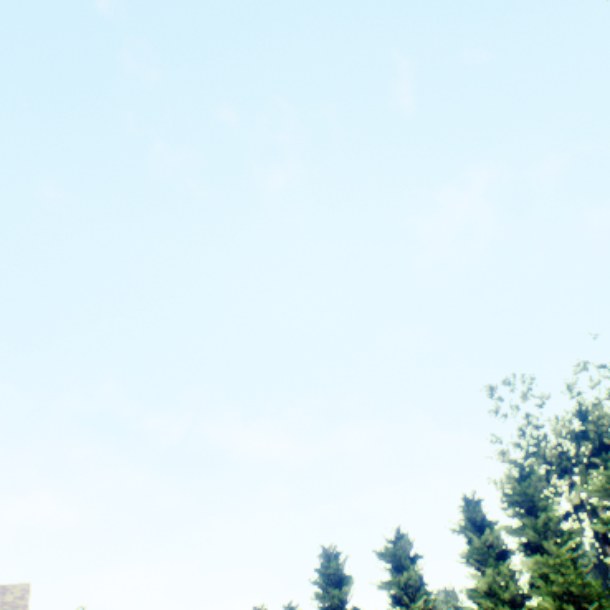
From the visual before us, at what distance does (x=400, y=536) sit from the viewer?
1507 inches

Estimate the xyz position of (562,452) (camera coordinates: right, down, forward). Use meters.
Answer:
(20.29, 11.23, 41.46)

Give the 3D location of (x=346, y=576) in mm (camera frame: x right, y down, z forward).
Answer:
(3555, 21534, 44247)

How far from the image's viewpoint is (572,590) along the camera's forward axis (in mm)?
26969

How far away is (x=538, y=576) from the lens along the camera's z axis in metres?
27.5

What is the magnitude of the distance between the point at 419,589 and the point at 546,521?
41.2ft

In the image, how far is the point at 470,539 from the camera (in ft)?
113

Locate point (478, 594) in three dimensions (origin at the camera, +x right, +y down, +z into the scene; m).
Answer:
(9.96, 16.15, 30.85)

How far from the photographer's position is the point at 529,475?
101ft

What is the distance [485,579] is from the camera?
31.5 metres

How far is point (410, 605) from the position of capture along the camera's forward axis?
117 feet

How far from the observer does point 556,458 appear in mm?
38463

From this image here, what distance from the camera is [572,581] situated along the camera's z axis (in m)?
27.0
